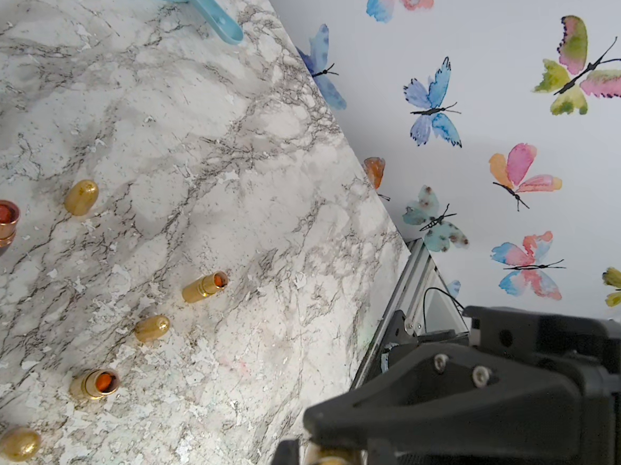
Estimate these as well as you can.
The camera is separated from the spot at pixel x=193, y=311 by 36.1 centimeters.
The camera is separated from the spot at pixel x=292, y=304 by 45.6 centimeters.
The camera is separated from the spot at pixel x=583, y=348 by 11.6 centimeters.
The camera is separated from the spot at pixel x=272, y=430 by 38.3 centimeters.
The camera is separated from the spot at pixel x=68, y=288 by 29.4 centimeters.
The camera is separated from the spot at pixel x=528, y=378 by 11.0 centimeters.
